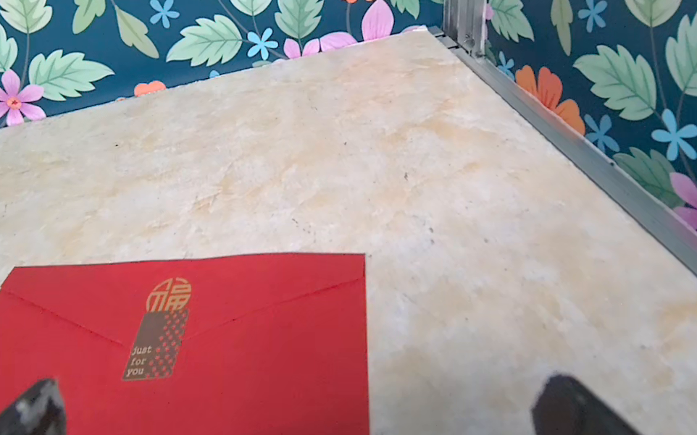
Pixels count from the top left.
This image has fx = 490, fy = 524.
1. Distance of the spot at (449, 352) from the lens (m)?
0.250 meters.
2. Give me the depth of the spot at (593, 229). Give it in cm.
30.1 centimeters.
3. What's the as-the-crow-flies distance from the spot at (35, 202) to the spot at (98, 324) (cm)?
14.4 centimeters.
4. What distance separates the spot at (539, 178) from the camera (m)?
0.333 meters.
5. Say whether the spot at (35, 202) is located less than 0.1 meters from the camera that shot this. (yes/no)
No.
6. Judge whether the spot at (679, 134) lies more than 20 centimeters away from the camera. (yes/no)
Yes.
